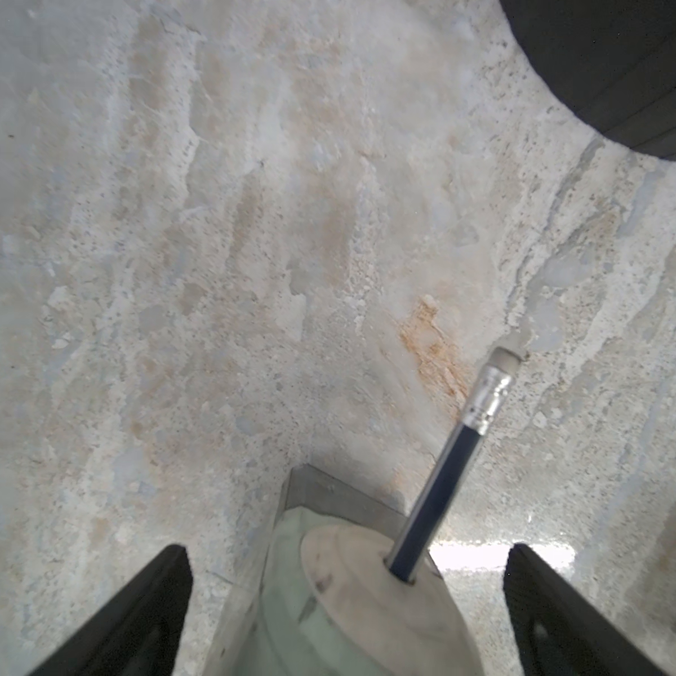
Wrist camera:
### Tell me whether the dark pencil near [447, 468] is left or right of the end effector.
right

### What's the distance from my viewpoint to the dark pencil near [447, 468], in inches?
3.4 inches

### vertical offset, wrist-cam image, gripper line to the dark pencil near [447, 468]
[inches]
up: 1.0 inches

